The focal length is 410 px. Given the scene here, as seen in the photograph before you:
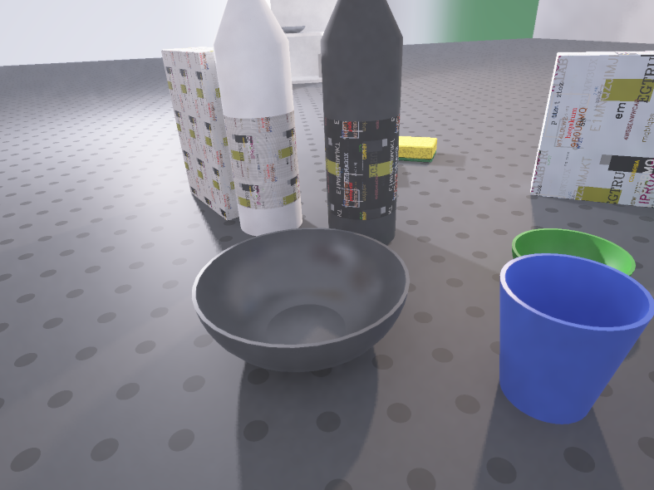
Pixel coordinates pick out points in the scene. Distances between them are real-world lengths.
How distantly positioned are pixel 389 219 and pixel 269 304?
19.0cm

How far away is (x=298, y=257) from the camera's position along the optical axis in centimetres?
43.3

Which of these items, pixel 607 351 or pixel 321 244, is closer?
pixel 607 351

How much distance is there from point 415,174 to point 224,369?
1.732 ft

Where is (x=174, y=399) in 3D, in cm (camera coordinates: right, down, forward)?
(-11.6, 11.8, 31.6)

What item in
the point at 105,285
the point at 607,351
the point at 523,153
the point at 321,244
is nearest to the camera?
the point at 607,351

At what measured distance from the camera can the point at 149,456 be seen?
0.903ft

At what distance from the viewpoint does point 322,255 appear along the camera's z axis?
16.98 inches

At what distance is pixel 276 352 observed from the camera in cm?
27.6

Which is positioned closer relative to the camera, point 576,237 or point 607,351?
point 607,351

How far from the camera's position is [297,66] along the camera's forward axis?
2.093 meters

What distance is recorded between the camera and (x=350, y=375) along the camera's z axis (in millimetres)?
331

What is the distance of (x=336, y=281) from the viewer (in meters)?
0.422

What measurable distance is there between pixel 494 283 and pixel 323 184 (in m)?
0.370

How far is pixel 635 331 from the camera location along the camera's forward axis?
0.233 metres

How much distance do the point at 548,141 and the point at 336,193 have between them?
0.340 meters

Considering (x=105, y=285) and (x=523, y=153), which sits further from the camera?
(x=523, y=153)

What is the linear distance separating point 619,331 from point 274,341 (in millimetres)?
250

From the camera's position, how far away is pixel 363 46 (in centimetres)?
40.6

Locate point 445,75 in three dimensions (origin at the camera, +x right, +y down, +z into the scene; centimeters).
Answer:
(56.9, -81.6, 199.8)

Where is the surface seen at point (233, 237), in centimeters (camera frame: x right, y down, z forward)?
(-12.5, -1.1, 55.7)

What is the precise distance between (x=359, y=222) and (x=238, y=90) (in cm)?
20.5

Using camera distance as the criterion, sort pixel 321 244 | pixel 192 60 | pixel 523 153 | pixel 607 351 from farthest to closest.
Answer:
pixel 523 153, pixel 192 60, pixel 321 244, pixel 607 351
